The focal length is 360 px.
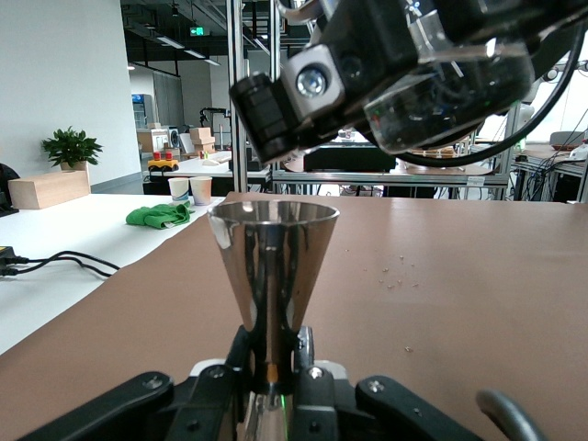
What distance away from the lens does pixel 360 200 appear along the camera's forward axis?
1.210 metres

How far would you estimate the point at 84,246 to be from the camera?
790mm

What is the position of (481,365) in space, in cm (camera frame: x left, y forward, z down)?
(-20.7, 39.4, 15.7)

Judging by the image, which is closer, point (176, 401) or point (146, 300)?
point (176, 401)

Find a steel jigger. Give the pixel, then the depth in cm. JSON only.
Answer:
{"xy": [272, 266], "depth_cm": 11.0}

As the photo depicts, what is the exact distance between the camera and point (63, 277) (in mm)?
642

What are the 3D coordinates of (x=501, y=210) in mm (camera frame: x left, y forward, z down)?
(-613, 1061, -41)

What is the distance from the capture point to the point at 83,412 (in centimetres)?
9.5

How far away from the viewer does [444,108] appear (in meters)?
0.157

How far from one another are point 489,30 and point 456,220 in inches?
35.88

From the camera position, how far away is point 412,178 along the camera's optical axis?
178.9cm

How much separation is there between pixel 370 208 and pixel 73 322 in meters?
0.843

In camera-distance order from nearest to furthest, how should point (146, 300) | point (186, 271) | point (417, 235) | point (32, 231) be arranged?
1. point (146, 300)
2. point (186, 271)
3. point (417, 235)
4. point (32, 231)

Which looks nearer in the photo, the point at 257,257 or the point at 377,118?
the point at 257,257

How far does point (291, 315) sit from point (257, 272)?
0.022 m

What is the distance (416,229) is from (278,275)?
835 mm

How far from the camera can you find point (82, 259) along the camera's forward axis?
2.344 feet

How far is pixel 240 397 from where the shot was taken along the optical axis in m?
0.127
